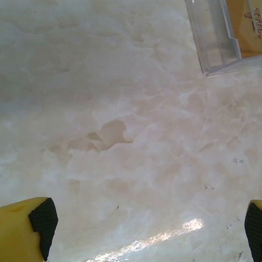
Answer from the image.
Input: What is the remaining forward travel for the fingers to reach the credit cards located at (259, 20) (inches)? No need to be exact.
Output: Something like 8in.
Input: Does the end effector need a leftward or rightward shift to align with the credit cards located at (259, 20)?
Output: Going by the photo, right.
